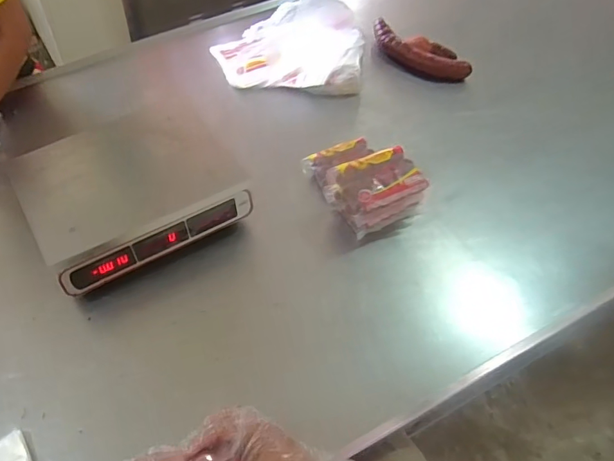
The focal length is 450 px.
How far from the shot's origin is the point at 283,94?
1.054 meters

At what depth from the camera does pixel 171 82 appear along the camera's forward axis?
106.1 cm

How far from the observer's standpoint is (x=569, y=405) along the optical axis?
5.026 ft

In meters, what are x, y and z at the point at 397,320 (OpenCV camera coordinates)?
(0.141, 0.152, 0.748)

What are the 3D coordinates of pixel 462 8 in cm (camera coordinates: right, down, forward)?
(42.5, -62.2, 147.8)

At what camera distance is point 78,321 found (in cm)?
65.7

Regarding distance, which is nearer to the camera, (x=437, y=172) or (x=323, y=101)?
(x=437, y=172)

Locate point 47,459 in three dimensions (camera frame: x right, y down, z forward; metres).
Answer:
(-0.349, 0.308, 0.518)

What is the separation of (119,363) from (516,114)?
3.230 feet

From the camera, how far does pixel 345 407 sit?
0.646 metres

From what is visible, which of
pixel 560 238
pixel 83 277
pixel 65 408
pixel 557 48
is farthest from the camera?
pixel 557 48

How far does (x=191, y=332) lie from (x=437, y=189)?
533 mm

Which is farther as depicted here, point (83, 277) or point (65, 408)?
point (83, 277)

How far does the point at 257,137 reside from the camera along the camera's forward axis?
3.123ft

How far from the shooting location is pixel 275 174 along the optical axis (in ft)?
2.940

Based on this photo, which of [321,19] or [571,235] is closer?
[571,235]

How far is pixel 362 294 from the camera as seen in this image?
0.760m

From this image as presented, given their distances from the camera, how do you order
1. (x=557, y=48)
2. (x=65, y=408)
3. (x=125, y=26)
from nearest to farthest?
(x=65, y=408) < (x=557, y=48) < (x=125, y=26)

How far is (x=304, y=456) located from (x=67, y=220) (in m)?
0.487

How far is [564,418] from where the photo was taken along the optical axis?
1.489 m

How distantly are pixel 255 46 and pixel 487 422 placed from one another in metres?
1.264

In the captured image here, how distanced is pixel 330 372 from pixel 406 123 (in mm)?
580

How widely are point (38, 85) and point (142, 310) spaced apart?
713 millimetres
